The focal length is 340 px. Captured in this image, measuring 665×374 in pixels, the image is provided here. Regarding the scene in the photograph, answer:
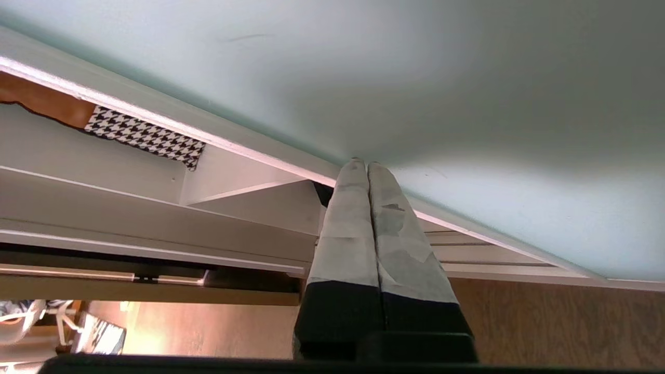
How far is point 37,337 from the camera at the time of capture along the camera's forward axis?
2768 millimetres

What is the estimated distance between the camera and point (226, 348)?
1420 mm

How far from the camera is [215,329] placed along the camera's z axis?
1.499 m

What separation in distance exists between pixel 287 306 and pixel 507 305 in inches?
29.82

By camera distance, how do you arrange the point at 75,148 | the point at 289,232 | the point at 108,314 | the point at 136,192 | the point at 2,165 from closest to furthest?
the point at 2,165, the point at 75,148, the point at 136,192, the point at 289,232, the point at 108,314

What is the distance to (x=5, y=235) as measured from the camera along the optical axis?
0.610 meters

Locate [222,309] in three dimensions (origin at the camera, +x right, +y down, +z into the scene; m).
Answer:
(-0.513, 0.546, 1.521)

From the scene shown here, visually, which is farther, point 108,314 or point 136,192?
point 108,314

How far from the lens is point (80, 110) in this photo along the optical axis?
605mm

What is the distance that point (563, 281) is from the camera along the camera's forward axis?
612 millimetres

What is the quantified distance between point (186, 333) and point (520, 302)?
153.8 centimetres

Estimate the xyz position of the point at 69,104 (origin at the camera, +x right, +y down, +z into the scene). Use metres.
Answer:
(-0.475, -0.155, 0.592)

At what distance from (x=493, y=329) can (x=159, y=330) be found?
1.795 meters

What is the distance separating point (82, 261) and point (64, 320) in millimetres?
2738

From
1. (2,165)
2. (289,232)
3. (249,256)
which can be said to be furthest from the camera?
(289,232)

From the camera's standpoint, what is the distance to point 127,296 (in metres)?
0.799

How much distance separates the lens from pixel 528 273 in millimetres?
643

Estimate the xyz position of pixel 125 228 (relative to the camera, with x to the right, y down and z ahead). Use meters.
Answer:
(-0.458, 0.083, 0.728)

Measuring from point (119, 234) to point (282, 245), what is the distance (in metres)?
0.427

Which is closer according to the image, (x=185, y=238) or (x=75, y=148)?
(x=75, y=148)

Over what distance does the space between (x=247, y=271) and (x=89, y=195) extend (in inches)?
20.97

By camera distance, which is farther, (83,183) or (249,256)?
(249,256)

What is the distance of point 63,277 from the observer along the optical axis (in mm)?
728
